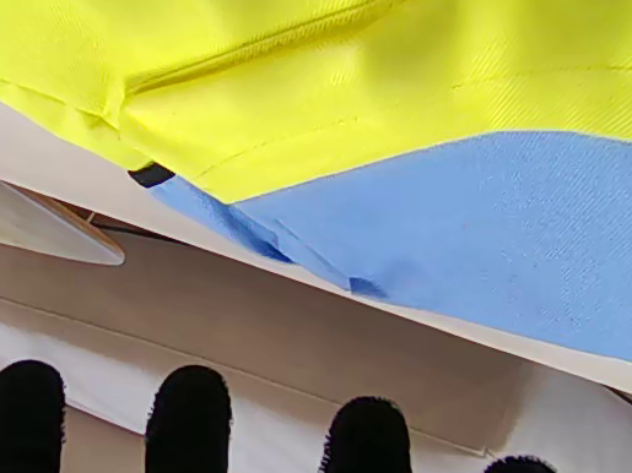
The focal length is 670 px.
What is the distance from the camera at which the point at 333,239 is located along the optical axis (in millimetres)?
298

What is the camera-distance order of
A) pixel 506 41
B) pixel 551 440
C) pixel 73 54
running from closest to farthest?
pixel 506 41 < pixel 73 54 < pixel 551 440

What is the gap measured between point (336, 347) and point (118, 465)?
21.9 centimetres

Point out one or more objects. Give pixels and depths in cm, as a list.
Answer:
- bag (404, 1): 17.4 cm

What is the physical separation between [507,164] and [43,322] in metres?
0.504

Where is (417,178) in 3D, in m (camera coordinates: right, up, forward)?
(0.032, 0.019, 0.239)

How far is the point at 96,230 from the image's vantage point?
637 mm

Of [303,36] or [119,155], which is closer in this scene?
[303,36]

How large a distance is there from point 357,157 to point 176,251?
41.7cm

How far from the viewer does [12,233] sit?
65.7 cm

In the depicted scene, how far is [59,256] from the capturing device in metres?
0.637

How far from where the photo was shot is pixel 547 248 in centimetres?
23.9

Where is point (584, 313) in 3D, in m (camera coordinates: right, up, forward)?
(0.091, -0.027, 0.256)

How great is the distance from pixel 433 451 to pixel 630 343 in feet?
0.986

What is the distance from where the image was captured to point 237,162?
0.245 metres

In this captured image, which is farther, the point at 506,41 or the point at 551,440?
the point at 551,440

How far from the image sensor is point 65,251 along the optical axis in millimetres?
639

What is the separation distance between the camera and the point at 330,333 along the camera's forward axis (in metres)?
0.561
